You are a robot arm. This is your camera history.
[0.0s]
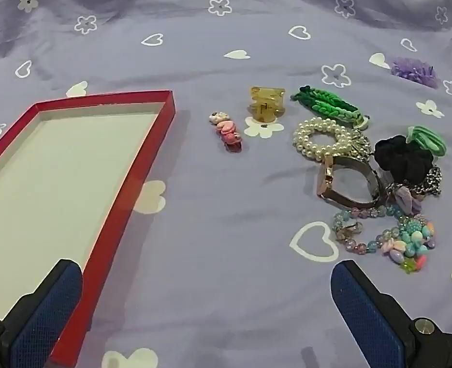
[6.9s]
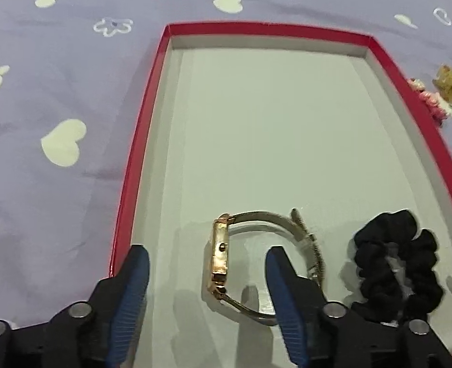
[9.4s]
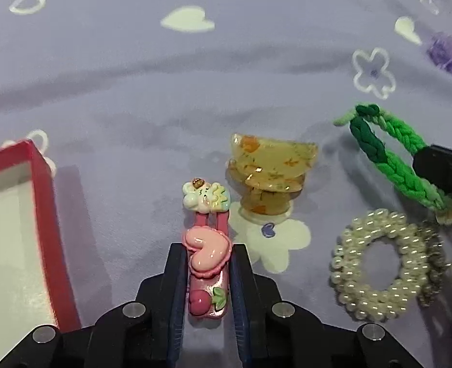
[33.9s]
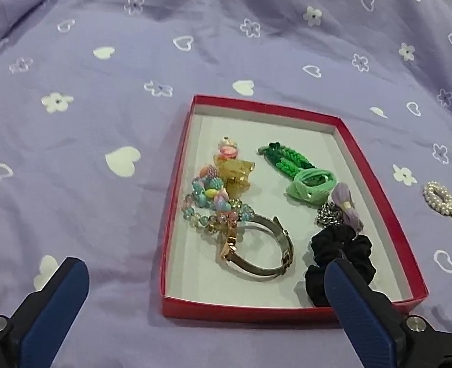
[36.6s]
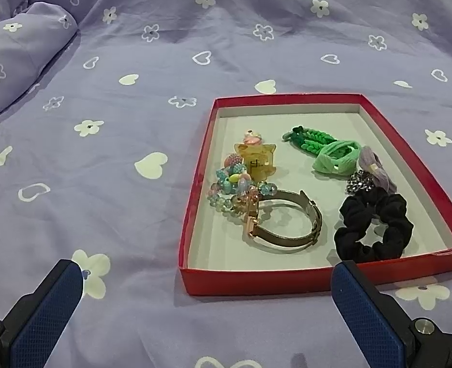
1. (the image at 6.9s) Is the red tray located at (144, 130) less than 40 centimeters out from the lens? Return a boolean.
true
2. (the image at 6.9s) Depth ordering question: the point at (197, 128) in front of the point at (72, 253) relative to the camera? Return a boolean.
false
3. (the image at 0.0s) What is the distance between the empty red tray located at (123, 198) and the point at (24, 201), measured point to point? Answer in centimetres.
12.9 centimeters
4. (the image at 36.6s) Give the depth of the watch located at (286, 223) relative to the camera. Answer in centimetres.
23.9 centimeters
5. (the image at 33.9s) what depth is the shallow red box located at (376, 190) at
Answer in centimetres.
30.1 centimeters
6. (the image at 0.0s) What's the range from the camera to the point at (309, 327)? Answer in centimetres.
16.2 centimeters
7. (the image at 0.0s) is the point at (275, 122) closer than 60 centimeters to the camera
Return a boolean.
true
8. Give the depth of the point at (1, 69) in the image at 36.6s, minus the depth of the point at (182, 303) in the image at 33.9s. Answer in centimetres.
25.8 centimeters
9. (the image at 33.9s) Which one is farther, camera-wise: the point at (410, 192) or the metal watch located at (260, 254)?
the point at (410, 192)
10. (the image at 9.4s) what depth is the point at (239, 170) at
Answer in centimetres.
13.9 centimeters
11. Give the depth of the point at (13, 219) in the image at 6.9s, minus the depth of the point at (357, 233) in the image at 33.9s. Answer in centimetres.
-10.8 centimeters
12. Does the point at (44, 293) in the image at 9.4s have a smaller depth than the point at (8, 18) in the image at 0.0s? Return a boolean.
true
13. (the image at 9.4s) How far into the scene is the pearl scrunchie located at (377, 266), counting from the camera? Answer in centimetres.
13.9 centimeters
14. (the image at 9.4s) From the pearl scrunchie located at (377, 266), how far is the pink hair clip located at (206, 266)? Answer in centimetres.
9.2 centimeters
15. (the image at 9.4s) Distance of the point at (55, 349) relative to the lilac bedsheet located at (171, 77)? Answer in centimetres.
15.6 centimeters
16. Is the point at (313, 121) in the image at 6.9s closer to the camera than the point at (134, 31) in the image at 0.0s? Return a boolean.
true
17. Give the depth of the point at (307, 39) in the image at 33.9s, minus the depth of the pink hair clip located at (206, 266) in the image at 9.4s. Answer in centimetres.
43.6 centimeters
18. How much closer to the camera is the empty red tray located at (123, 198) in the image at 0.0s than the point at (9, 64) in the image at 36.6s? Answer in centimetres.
22.8 centimeters
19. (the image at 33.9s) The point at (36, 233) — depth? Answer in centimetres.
20.7 centimeters
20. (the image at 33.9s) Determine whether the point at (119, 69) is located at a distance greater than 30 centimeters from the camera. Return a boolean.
true
